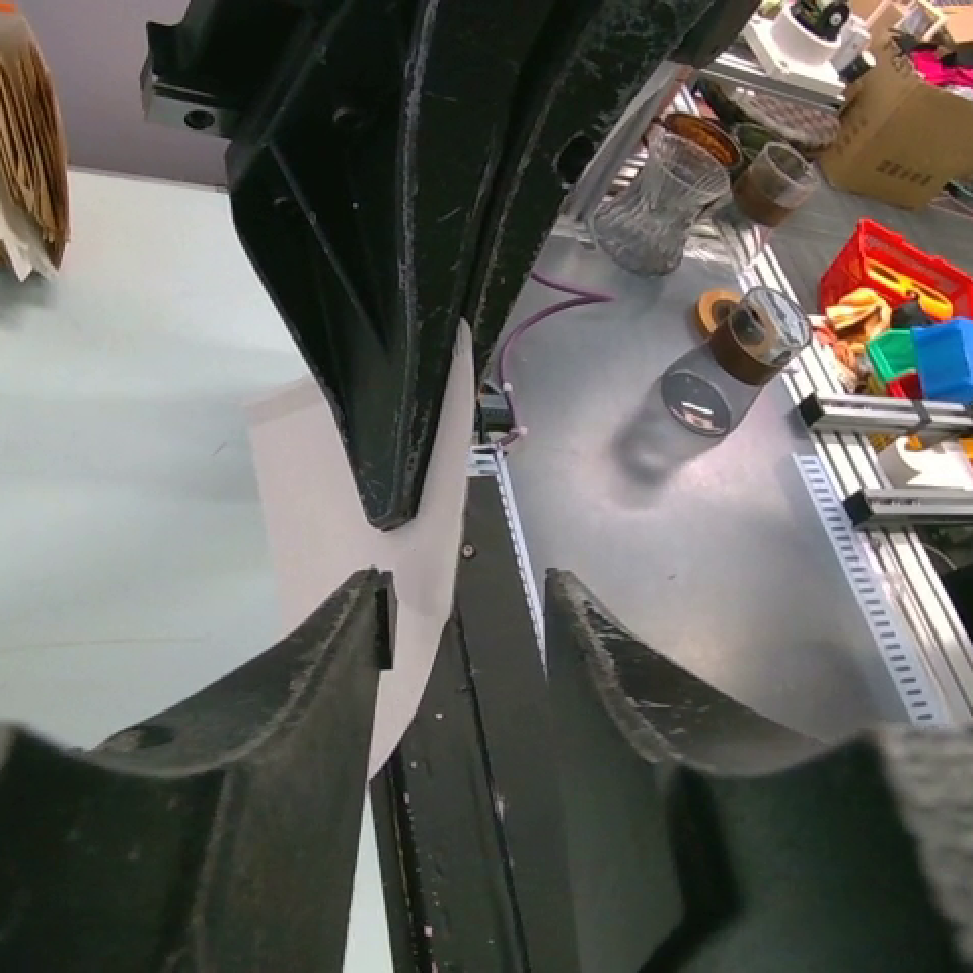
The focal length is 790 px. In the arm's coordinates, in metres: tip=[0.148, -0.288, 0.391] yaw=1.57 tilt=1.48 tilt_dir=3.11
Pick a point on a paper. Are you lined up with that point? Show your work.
Paper: at (323, 538)
Spot straight below the gripper: (249, 878)
Gap right in the picture ≈ -0.021 m (measured in the arm's xy plane; from this camera angle, the point appears right of the landing spot)
Gap up in the picture ≈ 0.037 m
Picture right, in the arm's axes = (cos(yaw), sin(yaw)) = (cos(1.57), sin(1.57)) = (0.001, 1.000)
Picture up, in the arm's axes = (-sin(yaw), cos(yaw)) = (-1.000, 0.001)
Move = gap right × picture right + gap up × picture up = -0.021 × (0.001, 1.000) + 0.037 × (-1.000, 0.001) = (-0.037, -0.021) m
Goal = tip + move = (0.148, -0.288) + (-0.037, -0.021) = (0.111, -0.309) m
Distance to move = √((-0.037)² + (-0.021)²) = 0.043 m
Lined up (within 0.02 m)? 0.043 ≥ 0.02, so no
